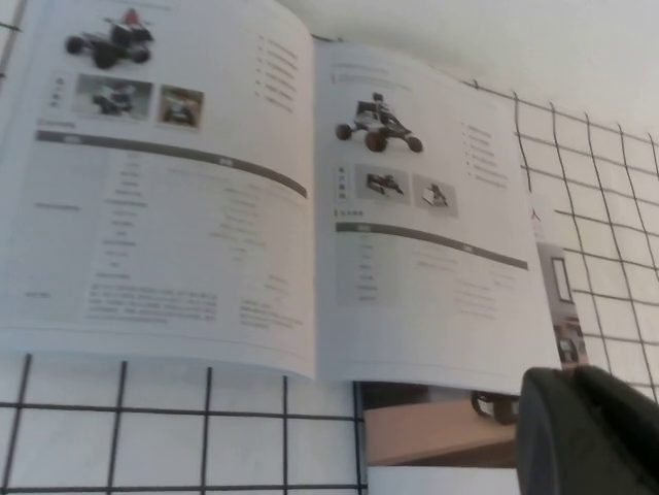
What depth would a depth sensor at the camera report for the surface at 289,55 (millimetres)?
499 millimetres
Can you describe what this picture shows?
An open printed booklet with pictures of small wheeled vehicles and tables of text rests on a black wire grid against a white background, with another printed item partly hidden beneath it.
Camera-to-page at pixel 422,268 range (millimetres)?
451 millimetres
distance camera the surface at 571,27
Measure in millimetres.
567 millimetres
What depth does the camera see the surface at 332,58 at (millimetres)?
529 millimetres
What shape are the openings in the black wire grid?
Roughly square
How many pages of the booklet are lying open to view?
Two pages
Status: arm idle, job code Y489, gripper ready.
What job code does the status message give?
The job code is Y489.
